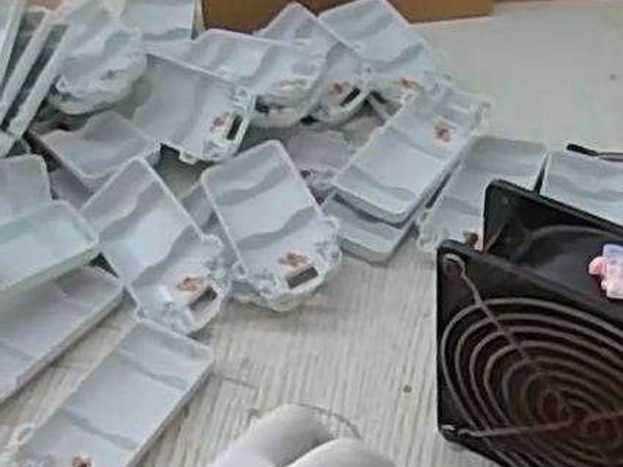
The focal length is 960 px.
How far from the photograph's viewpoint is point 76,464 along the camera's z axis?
42.0cm

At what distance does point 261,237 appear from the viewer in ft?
1.532

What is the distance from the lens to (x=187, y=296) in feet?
1.559

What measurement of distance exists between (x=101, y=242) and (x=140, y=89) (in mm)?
105

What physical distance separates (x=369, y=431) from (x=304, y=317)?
70 mm

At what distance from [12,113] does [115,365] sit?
0.477 ft

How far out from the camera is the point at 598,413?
332mm

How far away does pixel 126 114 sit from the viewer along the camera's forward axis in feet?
1.774

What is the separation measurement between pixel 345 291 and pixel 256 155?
0.087 m

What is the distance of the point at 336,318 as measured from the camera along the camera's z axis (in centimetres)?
46.1

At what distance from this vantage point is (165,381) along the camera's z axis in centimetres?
44.1

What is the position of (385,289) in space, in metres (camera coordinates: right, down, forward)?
(0.037, 0.027, 0.470)

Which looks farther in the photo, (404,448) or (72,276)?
(72,276)

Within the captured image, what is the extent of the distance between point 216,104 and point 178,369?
0.154 meters

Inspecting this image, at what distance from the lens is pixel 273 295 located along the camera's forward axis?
447 mm

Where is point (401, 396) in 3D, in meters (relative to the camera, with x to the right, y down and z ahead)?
(0.040, 0.071, 0.426)

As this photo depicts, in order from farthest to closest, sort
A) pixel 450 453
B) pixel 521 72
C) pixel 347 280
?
1. pixel 521 72
2. pixel 347 280
3. pixel 450 453

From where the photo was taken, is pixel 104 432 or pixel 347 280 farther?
pixel 347 280

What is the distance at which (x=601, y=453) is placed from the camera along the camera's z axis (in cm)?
34.4

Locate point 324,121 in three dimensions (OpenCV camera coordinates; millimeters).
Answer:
(7, -62, 530)

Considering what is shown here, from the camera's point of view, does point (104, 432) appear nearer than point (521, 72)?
Yes

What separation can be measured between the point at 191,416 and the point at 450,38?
0.276 metres

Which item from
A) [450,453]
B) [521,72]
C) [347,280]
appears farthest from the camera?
[521,72]
